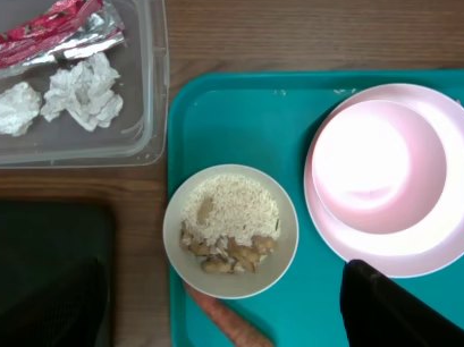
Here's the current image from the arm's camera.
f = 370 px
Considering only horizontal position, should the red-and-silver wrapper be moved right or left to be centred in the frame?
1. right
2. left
1

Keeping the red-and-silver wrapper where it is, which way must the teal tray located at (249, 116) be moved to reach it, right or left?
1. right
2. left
2

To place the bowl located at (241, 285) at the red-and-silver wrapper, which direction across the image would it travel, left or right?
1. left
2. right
1

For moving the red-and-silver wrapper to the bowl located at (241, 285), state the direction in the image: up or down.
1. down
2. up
1

